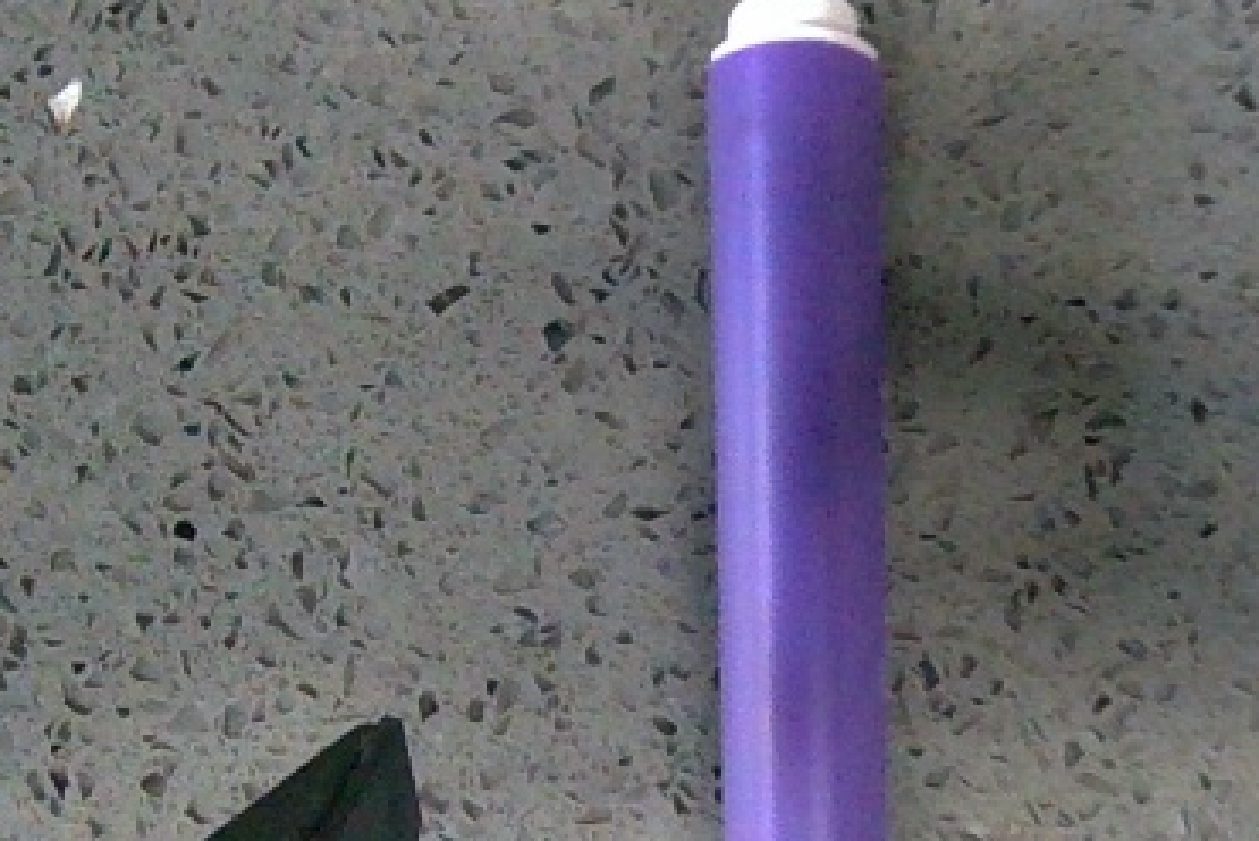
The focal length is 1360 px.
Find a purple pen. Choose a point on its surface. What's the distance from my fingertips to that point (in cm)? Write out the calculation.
Where the fingertips would meet: at (945, 780), depth: about 10.2 cm
Purple pen: at (794, 80), depth: about 11.7 cm
Ahead = object depth - fingertip depth = 11.7 - 10.2 = 1.5 cm
Right of the fingertips: about -1.2 cm
Down from the fingertips: about -5.7 cm
Total distance = sqrt(ahead^2 + right^2 + down^2) = sqrt(1.5^2 + (-1.2)^2 + (-5.7)^2) = 6.0 cm
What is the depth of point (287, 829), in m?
0.084
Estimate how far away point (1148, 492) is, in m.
0.134
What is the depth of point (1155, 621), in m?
0.135
